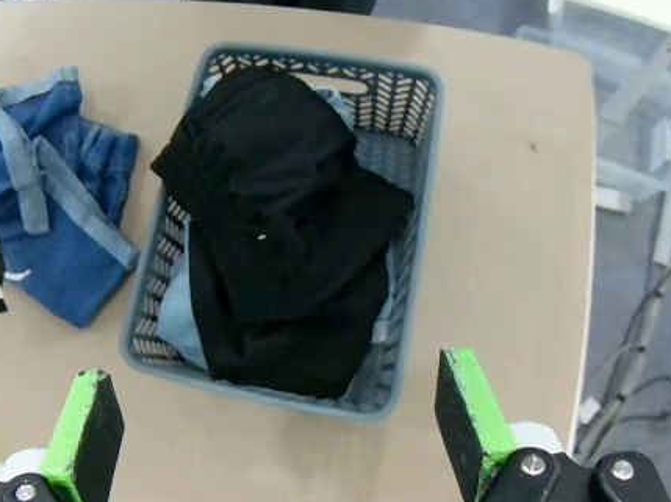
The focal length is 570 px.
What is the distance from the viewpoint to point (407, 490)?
1.672ft

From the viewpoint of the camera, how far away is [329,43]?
631 mm

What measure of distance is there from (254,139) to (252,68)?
10.0 centimetres

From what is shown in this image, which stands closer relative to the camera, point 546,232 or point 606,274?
point 546,232

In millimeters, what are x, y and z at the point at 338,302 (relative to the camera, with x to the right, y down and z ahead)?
(3, 43, 469)

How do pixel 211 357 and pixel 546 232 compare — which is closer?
pixel 211 357

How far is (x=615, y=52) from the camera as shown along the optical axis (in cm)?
153.1

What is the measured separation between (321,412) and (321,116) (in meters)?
0.226

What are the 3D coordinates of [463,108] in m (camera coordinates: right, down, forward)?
(0.144, -0.157, 0.606)

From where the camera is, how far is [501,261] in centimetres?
56.2

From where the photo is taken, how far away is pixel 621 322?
1.429 m

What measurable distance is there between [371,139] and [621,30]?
149.4 cm

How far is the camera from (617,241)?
149.6 centimetres

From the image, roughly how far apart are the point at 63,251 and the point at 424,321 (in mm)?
374

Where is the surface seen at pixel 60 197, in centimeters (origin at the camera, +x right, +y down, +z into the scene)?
(-28.6, -5.4, 54.1)

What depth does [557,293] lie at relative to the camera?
1.812ft

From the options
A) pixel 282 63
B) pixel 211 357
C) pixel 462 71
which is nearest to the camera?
pixel 211 357

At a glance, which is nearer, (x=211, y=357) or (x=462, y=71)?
(x=211, y=357)

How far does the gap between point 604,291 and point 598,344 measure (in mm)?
150

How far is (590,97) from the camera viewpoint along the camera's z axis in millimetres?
607

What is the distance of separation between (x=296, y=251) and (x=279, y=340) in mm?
80

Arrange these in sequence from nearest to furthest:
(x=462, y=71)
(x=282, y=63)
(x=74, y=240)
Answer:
(x=282, y=63)
(x=74, y=240)
(x=462, y=71)

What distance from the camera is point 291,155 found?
0.406m
